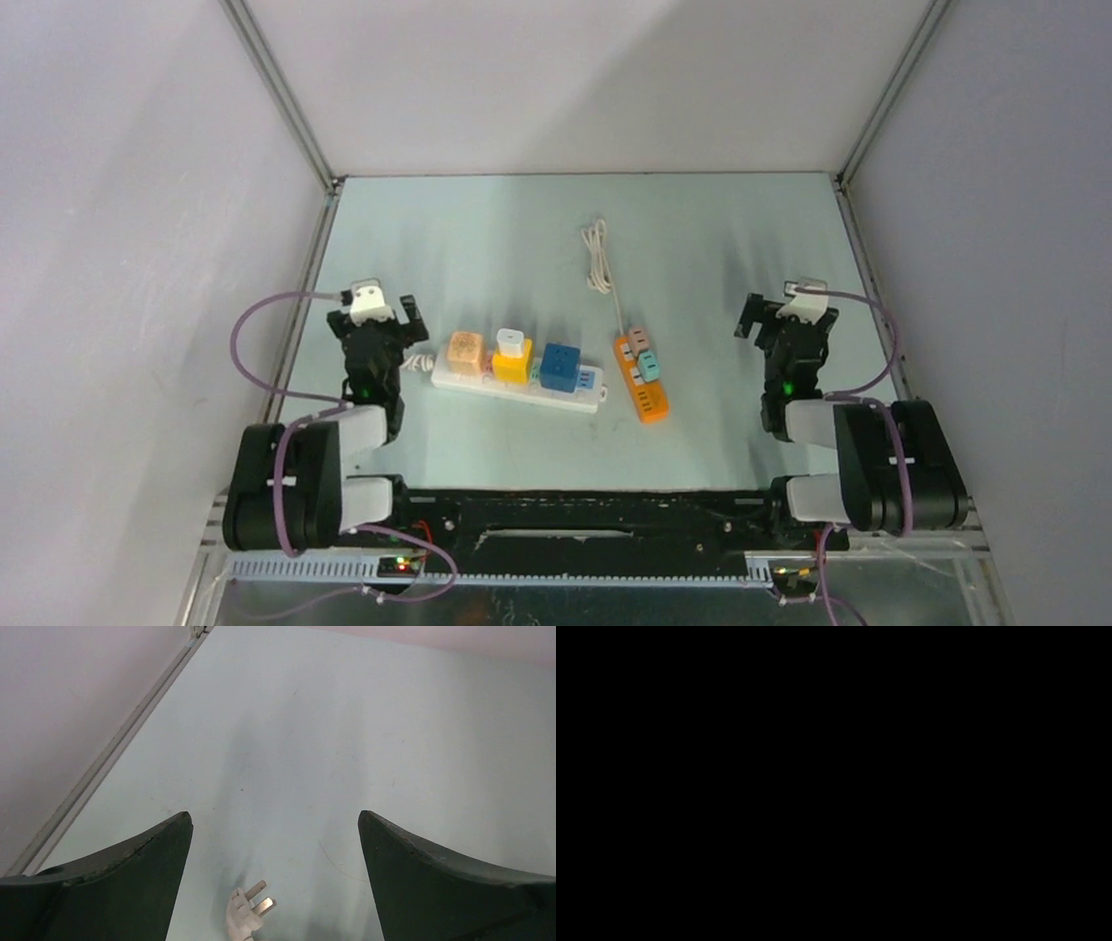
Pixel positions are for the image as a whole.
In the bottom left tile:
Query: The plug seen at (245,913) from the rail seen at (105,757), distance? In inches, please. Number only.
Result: 10.2
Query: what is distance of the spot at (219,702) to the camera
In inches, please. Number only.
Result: 14.3
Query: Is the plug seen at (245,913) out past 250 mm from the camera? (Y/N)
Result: N
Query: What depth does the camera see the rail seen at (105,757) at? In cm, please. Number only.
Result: 33.5
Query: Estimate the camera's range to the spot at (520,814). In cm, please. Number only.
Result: 28.7
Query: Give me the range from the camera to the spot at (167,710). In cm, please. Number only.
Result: 35.1
